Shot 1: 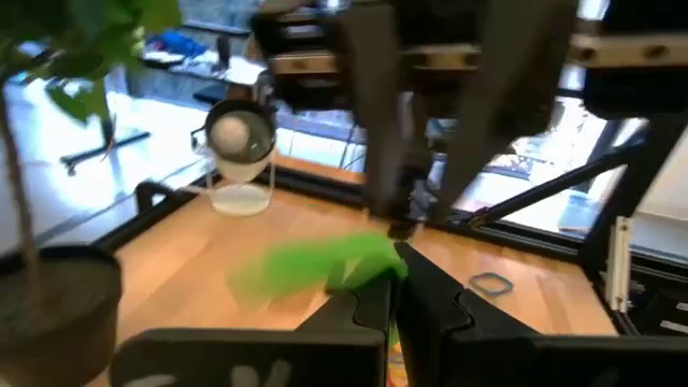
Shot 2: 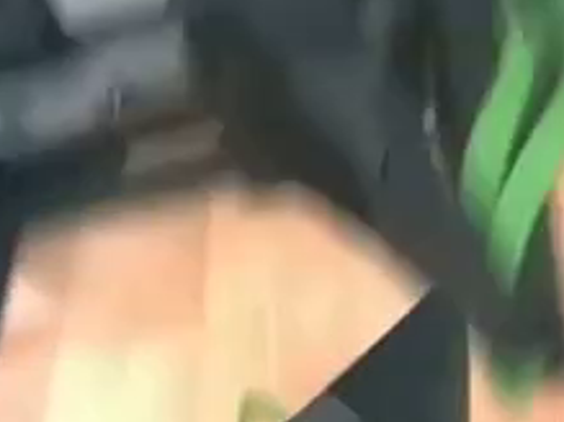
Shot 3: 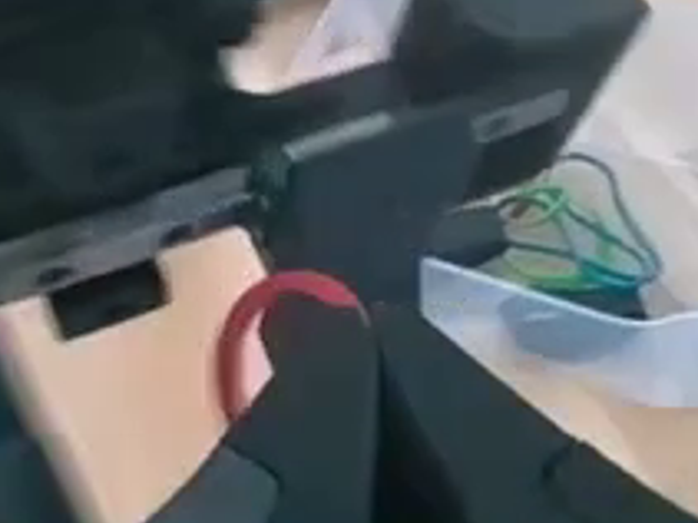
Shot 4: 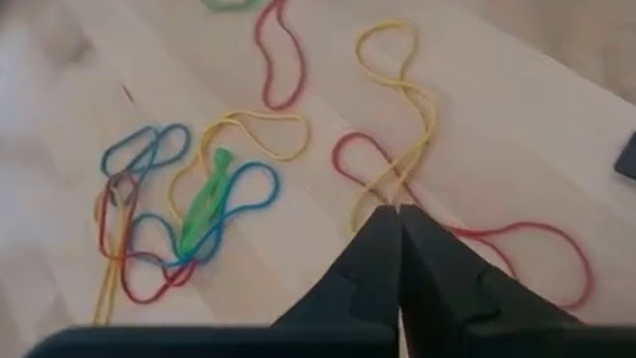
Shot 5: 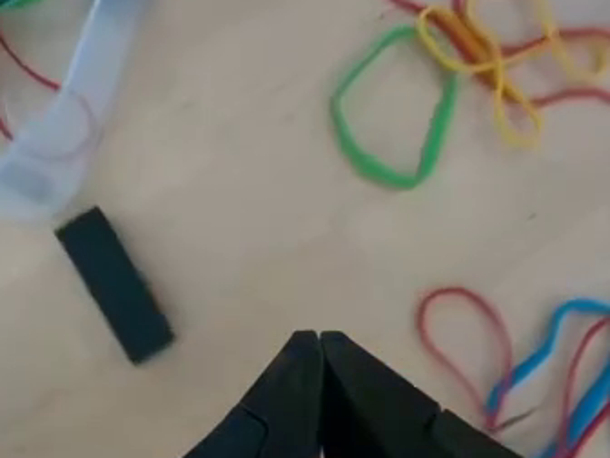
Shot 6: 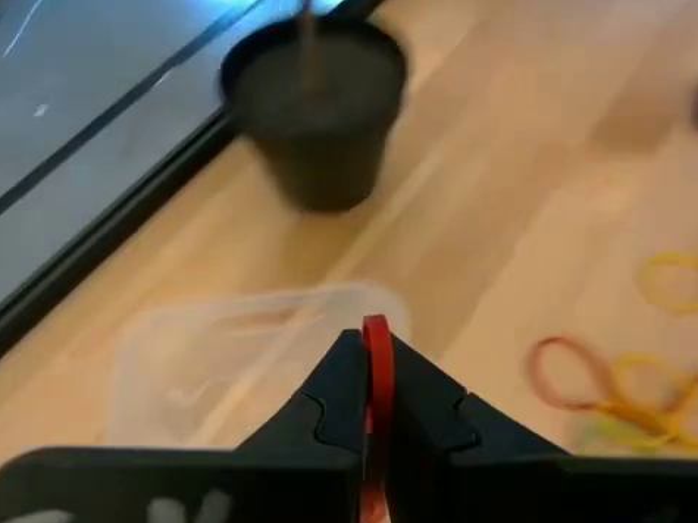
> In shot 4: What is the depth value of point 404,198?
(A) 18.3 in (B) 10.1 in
(B)
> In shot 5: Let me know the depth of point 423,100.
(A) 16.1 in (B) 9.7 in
(B)
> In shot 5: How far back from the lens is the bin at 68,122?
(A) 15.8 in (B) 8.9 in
(B)
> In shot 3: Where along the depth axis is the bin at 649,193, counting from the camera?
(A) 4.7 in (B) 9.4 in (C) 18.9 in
(C)
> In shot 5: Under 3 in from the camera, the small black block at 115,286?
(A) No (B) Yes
(A)
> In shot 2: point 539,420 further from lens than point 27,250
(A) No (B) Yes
(A)
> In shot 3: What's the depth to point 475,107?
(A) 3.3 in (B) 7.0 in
(B)
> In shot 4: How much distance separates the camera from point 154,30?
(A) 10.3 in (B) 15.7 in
(B)
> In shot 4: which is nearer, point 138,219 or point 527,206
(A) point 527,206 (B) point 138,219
(A)
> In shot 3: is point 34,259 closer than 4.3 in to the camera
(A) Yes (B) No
(B)
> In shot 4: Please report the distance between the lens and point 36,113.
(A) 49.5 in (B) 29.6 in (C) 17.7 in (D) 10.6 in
(C)
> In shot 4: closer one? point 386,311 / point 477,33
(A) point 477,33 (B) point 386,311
(B)
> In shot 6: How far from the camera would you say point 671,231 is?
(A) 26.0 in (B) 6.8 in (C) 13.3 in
(C)
